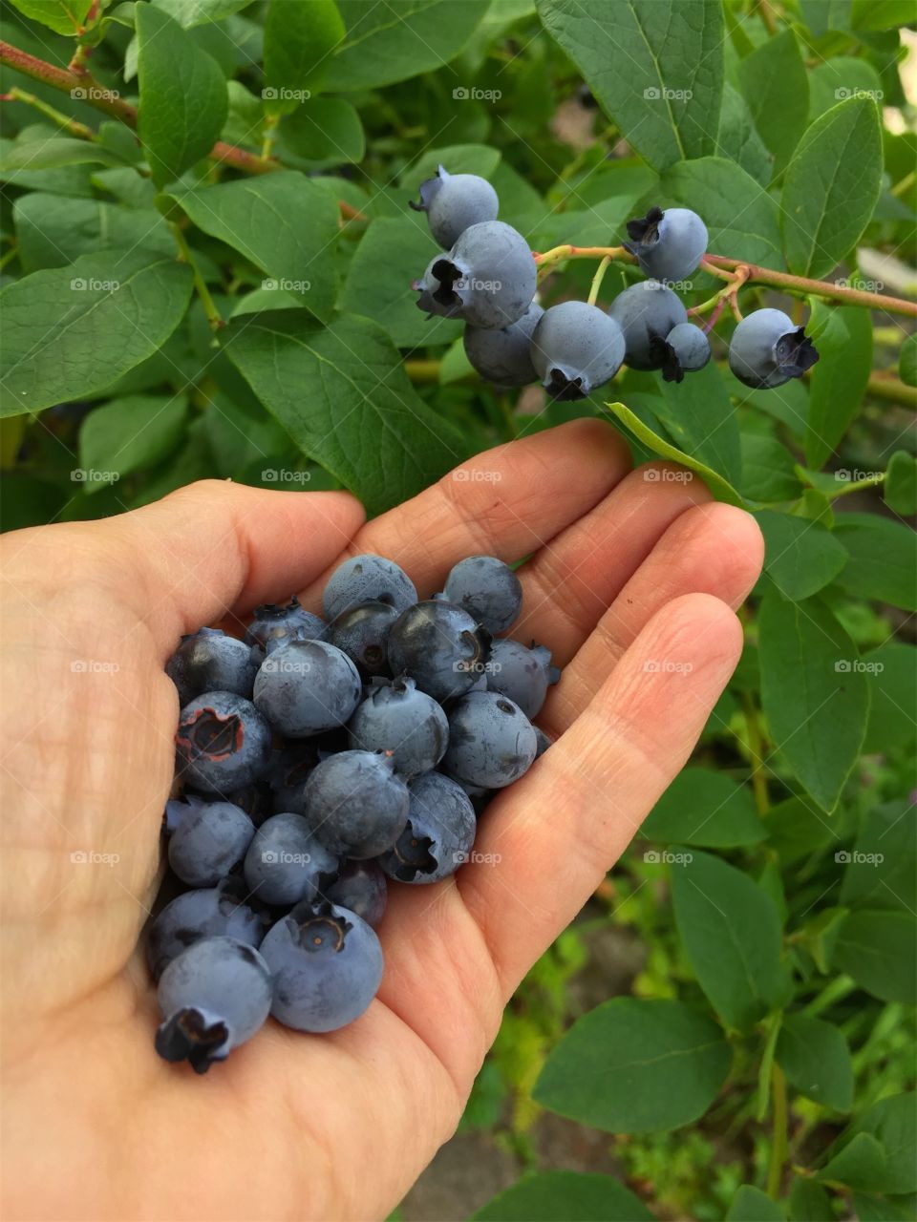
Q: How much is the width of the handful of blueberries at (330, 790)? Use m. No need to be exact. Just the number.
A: 0.05
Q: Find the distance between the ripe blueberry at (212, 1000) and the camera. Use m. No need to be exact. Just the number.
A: 0.15
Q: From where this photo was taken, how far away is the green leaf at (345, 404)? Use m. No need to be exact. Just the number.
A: 0.19
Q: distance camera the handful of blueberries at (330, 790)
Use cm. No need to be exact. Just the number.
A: 17
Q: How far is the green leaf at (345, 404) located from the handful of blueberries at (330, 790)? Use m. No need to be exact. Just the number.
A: 0.06
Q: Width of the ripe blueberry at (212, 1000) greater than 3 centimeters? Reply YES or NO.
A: NO
